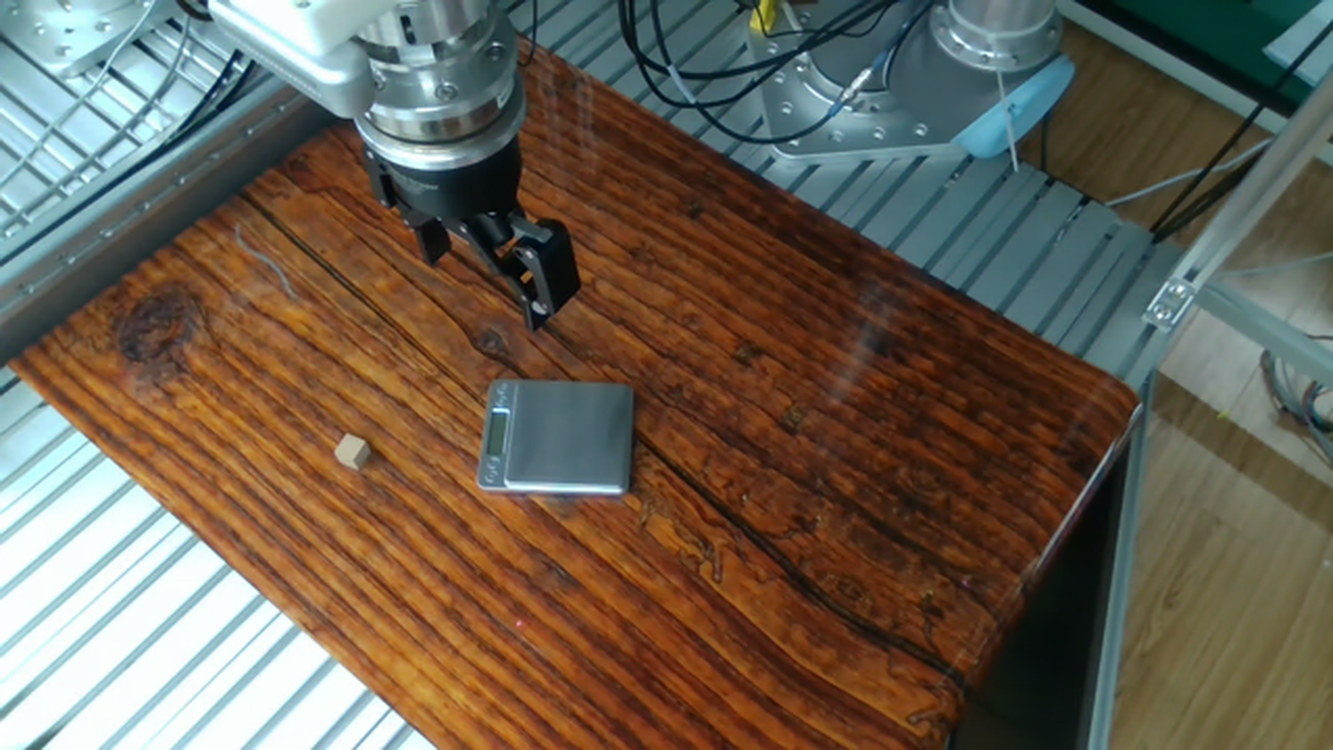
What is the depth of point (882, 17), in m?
0.907
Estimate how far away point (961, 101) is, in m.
0.872
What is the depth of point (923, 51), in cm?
88.6
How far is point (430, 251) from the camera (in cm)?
64.8
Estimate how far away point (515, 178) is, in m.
0.539
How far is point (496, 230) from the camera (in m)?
0.551
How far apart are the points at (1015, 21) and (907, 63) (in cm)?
12.9
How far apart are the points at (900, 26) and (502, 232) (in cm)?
52.6
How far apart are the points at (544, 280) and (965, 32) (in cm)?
48.2
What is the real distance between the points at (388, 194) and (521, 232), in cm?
11.9
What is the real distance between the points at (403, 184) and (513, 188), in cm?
6.0
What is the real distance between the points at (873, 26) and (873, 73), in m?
0.049
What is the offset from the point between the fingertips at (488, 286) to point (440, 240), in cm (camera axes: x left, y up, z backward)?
3.3, 3.1, -0.3
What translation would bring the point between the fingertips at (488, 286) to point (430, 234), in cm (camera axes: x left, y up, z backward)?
3.7, 3.4, 1.0
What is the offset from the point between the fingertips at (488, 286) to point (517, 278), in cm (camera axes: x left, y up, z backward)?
-3.0, -0.1, 6.8
